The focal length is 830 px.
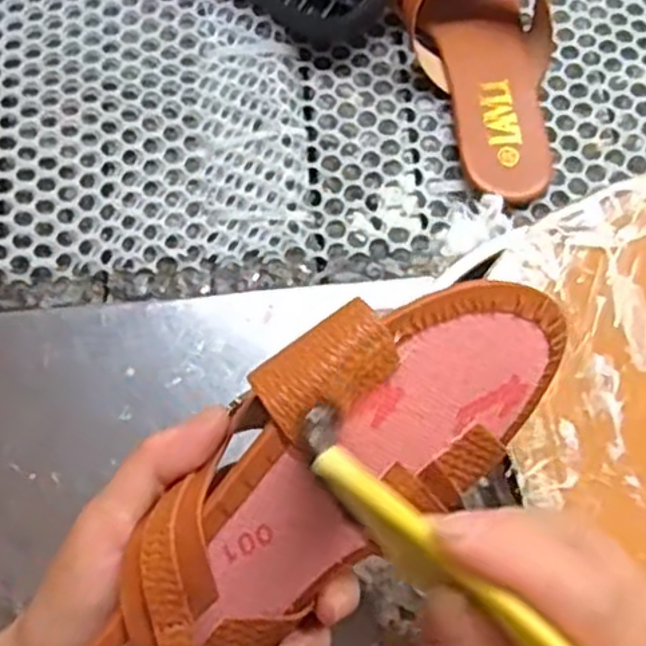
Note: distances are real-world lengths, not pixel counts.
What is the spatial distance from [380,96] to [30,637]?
0.394 meters

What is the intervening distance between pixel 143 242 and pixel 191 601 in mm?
293

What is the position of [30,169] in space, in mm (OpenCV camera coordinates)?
(-187, -98, 531)

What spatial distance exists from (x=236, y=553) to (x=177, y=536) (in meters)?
0.021

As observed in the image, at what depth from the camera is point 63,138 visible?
0.540 meters

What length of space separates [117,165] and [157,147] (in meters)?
0.028

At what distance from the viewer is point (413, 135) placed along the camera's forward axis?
1.761ft

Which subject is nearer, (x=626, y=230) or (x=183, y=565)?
(x=183, y=565)

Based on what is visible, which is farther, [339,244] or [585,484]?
[339,244]

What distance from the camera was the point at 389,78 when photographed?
1.814 feet

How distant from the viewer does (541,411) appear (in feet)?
1.256

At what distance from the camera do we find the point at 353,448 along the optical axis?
0.274 metres

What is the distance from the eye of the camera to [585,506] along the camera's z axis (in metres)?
0.371

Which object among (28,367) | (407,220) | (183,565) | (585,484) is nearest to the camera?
(183,565)

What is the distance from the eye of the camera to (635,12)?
1.858 feet

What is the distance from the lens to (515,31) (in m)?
0.552

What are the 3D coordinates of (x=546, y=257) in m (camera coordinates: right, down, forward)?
(0.108, -0.032, 0.401)

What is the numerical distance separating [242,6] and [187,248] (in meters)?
0.178

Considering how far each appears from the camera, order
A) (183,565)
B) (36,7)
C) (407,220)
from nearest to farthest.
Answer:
(183,565) → (407,220) → (36,7)

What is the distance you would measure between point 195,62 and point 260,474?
372mm

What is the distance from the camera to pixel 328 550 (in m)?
0.285

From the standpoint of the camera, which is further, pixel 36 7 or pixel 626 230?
pixel 36 7

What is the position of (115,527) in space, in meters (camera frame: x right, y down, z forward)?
(-0.068, 0.067, 0.274)
